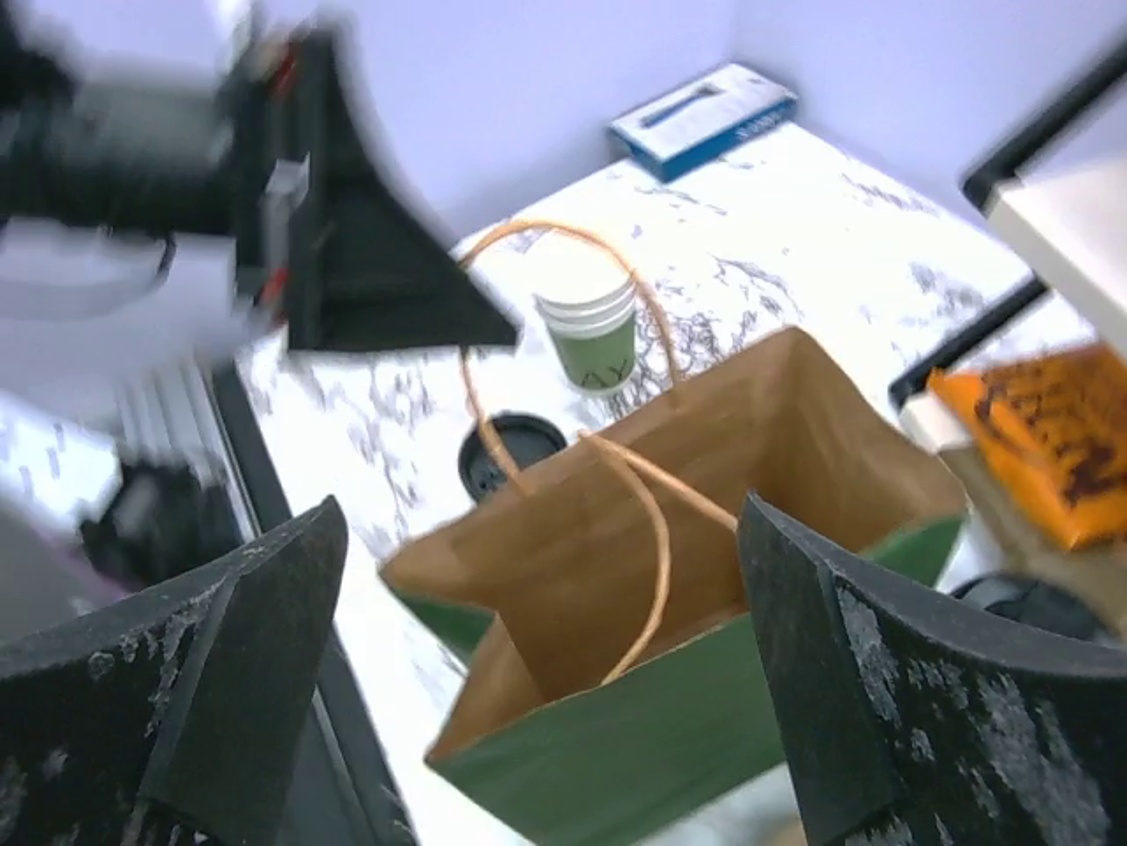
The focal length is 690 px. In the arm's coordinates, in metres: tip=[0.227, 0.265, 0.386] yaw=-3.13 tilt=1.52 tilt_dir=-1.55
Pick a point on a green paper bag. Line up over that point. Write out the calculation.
Green paper bag: at (534, 586)
Going straight down, the gripper lands at: (605, 691)
Error right in the image ≈ -0.036 m
Error up in the image ≈ 0.062 m
Image right, in the arm's axes = (cos(yaw), sin(yaw)) = (cos(-3.13), sin(-3.13)) = (-1.000, -0.012)
Image up, in the arm's axes = (-sin(yaw), cos(yaw)) = (0.012, -1.000)
Move = error right × image right + error up × image up = -0.036 × (-1.000, -0.012) + 0.062 × (0.012, -1.000) = (0.037, -0.062) m
New position = tip + move = (0.227, 0.265) + (0.037, -0.062) = (0.264, 0.203) m
Distance to move = √(0.037² + (-0.062)²) = 0.072 m
Lined up before the move (within 0.02 m)? 0.072 ≥ 0.02, so no
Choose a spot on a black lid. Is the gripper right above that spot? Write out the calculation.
Black lid: at (530, 439)
Going straight down, the gripper lands at: (605, 691)
Error right in the image ≈ -0.077 m
Error up in the image ≈ 0.277 m
Image right, in the arm's axes = (cos(yaw), sin(yaw)) = (cos(-3.13), sin(-3.13)) = (-1.000, -0.012)
Image up, in the arm's axes = (-sin(yaw), cos(yaw)) = (0.012, -1.000)
Move = error right × image right + error up × image up = -0.077 × (-1.000, -0.012) + 0.277 × (0.012, -1.000) = (0.080, -0.276) m
New position = tip + move = (0.227, 0.265) + (0.080, -0.276) = (0.307, -0.011) m
Distance to move = √(0.080² + (-0.276)²) = 0.287 m
Lined up (within 0.02 m)? 0.287 ≥ 0.02, so no
